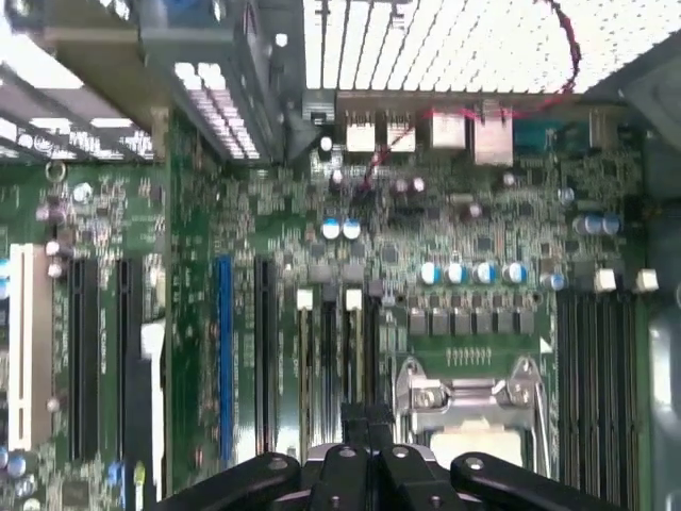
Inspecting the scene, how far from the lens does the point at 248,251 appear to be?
0.196 m

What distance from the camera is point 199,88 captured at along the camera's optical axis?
11.4 cm

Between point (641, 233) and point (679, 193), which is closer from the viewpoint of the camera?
point (679, 193)

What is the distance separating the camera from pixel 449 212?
202 millimetres

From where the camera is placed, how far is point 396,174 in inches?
7.83

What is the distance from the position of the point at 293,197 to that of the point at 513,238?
0.354 feet

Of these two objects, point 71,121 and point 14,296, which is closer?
point 71,121

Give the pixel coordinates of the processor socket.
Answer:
(479,410)

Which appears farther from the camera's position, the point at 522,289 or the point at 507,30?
the point at 522,289

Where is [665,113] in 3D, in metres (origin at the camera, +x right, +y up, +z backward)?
(0.118, 0.054, -0.151)

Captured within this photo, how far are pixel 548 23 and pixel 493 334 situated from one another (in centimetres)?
13.3

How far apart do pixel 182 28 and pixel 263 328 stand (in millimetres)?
132

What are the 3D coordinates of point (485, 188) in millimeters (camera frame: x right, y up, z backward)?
(71, 35, -204)

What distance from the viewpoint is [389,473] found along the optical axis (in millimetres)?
108

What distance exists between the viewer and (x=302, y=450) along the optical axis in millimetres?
194

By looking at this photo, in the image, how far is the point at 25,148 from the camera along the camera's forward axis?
17.1 centimetres

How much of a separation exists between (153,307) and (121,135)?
0.077m

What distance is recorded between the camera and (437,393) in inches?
7.71
